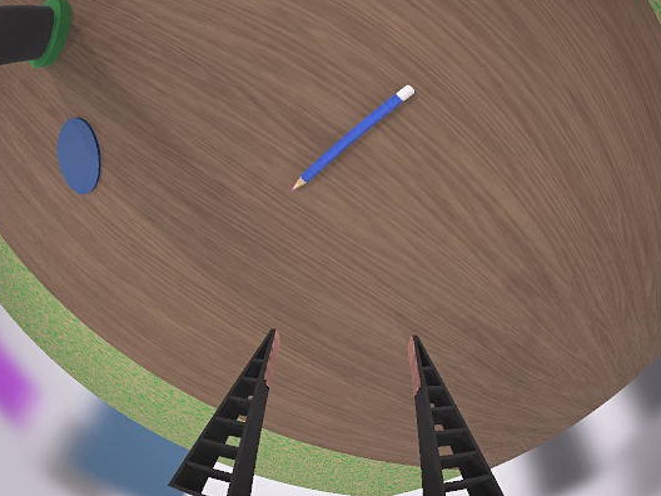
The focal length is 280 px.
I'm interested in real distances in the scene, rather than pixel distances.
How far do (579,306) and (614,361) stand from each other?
331mm

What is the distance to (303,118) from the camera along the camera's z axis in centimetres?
20.4

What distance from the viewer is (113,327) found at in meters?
0.38

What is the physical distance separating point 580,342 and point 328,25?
550 mm

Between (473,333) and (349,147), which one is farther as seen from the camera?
(473,333)

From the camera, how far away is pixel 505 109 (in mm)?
181

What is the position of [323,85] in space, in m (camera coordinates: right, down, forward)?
(-0.007, -0.124, 0.190)

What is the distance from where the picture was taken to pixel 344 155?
0.22 m

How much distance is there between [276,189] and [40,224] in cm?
43.4

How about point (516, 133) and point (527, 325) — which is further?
point (527, 325)

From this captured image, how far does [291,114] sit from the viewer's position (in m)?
0.20

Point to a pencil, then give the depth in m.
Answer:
[354, 134], 0.200 m

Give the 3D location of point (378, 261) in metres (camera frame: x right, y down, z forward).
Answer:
(0.046, 0.013, 0.263)

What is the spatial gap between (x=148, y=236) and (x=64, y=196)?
0.544 ft

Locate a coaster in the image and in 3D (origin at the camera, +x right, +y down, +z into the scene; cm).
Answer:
(79, 155), at (-29.5, -10.5, 22.3)

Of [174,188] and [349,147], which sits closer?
[349,147]

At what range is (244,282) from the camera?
0.29 meters

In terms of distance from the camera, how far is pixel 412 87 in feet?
0.60

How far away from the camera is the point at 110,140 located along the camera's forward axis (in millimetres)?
218
